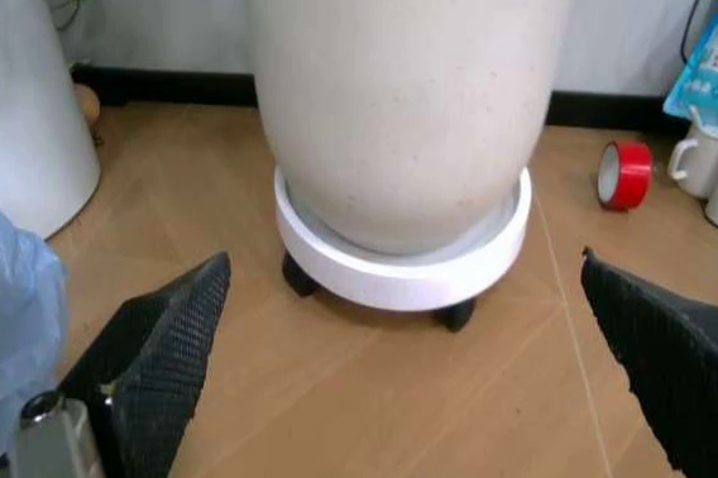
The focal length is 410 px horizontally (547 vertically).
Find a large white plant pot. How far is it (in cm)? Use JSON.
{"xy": [406, 66], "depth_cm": 37.1}
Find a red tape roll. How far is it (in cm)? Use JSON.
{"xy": [625, 168], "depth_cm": 68.8}
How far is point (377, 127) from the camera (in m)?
0.407
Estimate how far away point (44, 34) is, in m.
0.661
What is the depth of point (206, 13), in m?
0.915
